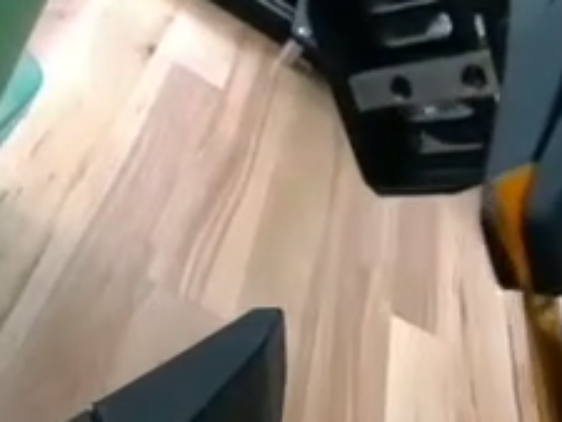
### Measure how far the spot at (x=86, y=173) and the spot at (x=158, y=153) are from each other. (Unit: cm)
5cm

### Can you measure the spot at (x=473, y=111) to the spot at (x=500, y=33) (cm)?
4cm

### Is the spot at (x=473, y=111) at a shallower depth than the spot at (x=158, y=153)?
yes

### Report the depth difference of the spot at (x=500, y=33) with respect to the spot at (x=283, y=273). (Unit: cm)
-28cm

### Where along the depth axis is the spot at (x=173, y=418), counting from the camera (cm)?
8cm

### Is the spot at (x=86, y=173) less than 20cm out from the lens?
no

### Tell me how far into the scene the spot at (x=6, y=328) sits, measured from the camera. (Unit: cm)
33cm

